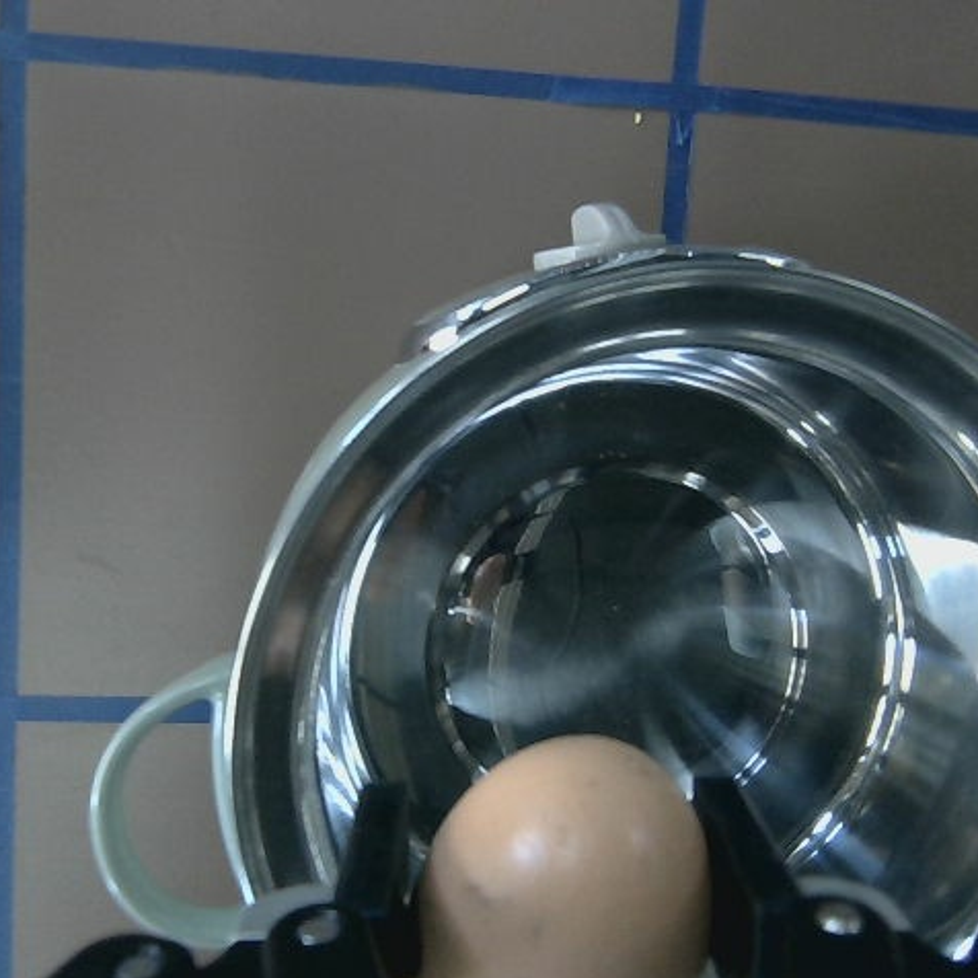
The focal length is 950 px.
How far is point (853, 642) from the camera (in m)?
0.322
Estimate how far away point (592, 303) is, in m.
0.229
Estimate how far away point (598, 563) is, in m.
0.335
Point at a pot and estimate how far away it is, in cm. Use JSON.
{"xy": [711, 508], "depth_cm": 33.2}
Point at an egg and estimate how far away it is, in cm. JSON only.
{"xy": [566, 874], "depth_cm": 13.2}
